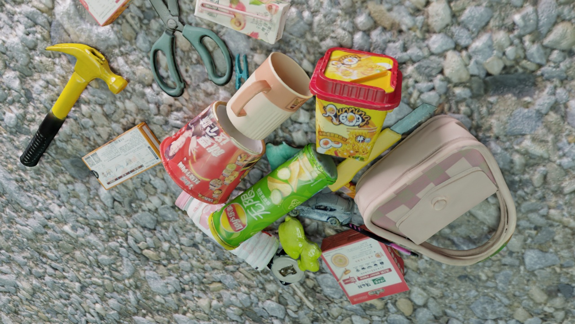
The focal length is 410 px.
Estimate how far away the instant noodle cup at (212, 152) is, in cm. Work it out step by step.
Edge pixels: (163, 166), (226, 102)
Actual size ≈ 13.7 cm
Size in the image = √((226 - 163)² + (166 - 102)²) = 90 px
Depth = focal length · actual size / size in the image = 410 · 13.7 / 90 = 62.4 cm
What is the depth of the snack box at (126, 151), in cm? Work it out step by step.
Edge pixels: (94, 175), (158, 139)
Actual size ≈ 13.2 cm
Size in the image = √((158 - 94)² + (175 - 139)²) = 73 px
Depth = focal length · actual size / size in the image = 410 · 13.2 / 73 = 74.1 cm
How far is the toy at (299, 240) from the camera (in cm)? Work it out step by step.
Edge pixels: (281, 222), (318, 270)
Actual size ≈ 10.6 cm
Size in the image = √((318 - 281)² + (270 - 222)²) = 61 px
Depth = focal length · actual size / size in the image = 410 · 10.6 / 61 = 71.2 cm
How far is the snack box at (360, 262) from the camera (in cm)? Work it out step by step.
Edge pixels: (330, 271), (399, 253)
Actual size ≈ 12.5 cm
Size in the image = √((399 - 330)² + (271 - 253)²) = 71 px
Depth = focal length · actual size / size in the image = 410 · 12.5 / 71 = 72.2 cm
